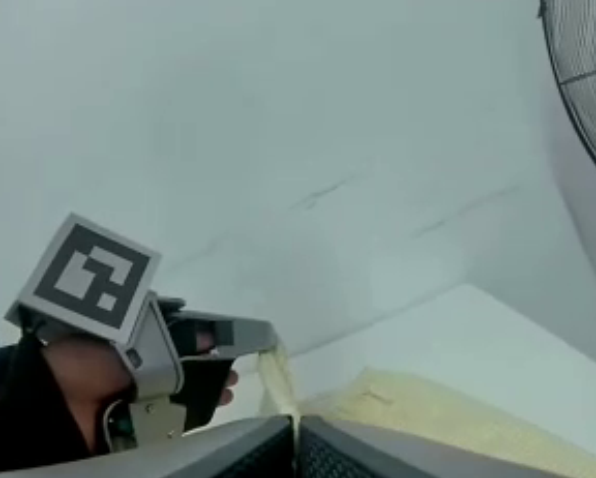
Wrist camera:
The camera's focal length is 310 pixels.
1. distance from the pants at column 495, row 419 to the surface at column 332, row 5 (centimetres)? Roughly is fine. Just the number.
73
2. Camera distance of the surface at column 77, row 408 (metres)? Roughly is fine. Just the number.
0.15
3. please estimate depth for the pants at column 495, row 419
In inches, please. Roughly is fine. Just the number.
10
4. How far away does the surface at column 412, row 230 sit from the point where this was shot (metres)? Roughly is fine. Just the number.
0.59
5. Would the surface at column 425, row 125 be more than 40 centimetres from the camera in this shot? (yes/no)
yes
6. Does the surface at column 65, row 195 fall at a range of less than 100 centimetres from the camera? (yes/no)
yes
